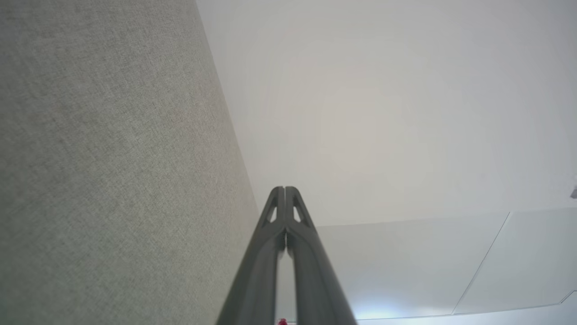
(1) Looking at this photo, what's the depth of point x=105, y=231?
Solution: It's about 140mm away.
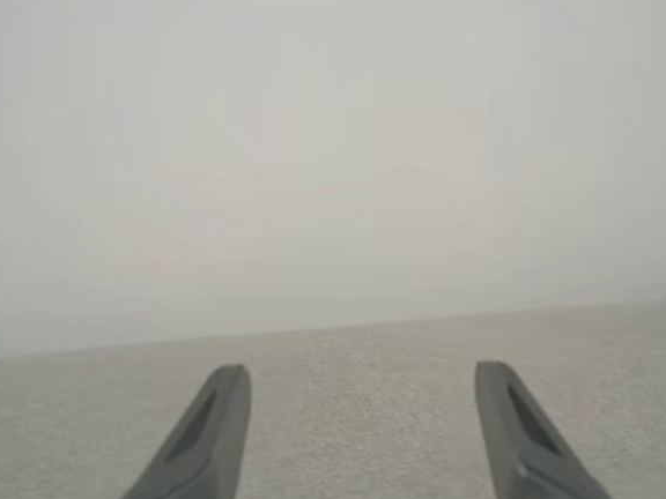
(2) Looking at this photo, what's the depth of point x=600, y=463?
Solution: It's about 252mm away.
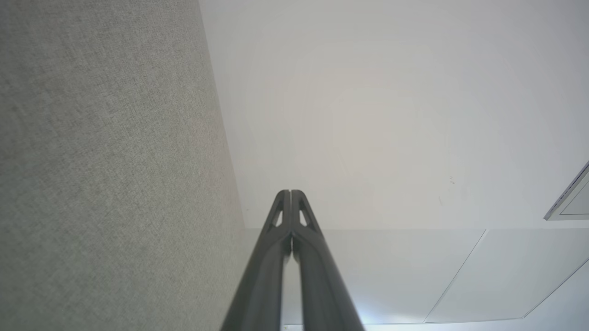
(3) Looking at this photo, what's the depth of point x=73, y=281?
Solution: It's about 125mm away.
